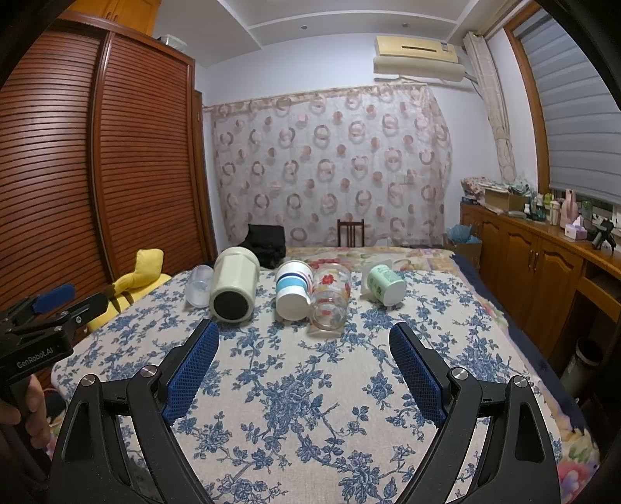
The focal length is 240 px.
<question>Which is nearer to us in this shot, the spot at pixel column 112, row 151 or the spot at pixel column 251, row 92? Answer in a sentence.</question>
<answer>Pretty sure it's the spot at pixel column 112, row 151.</answer>
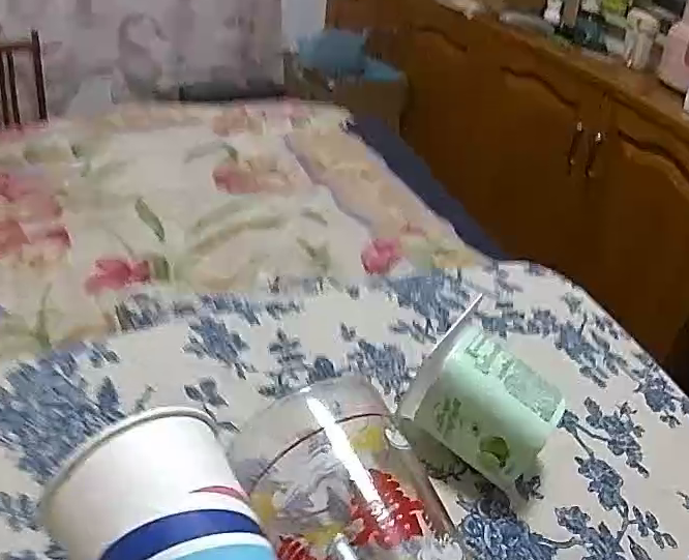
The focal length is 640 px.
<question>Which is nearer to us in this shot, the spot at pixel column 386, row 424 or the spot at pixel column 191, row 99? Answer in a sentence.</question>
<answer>Pretty sure it's the spot at pixel column 386, row 424.</answer>
